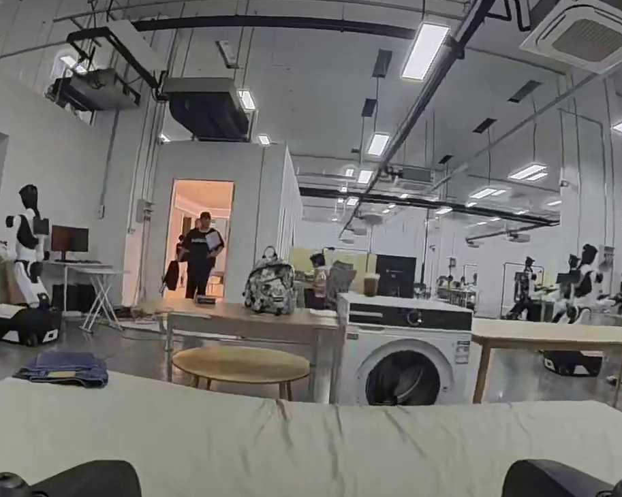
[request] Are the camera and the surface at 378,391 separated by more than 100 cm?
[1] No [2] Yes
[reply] 2
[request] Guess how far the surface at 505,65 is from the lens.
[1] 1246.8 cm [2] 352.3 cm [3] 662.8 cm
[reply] 3
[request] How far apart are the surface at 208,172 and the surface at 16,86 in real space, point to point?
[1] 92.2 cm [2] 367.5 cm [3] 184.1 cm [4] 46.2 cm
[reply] 2
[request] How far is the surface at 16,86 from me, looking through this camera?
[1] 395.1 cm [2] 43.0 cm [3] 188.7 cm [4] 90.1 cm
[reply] 1
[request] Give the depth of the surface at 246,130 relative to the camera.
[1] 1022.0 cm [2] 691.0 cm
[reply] 2
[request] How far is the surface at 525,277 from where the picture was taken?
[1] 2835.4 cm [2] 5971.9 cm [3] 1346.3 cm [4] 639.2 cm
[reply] 4
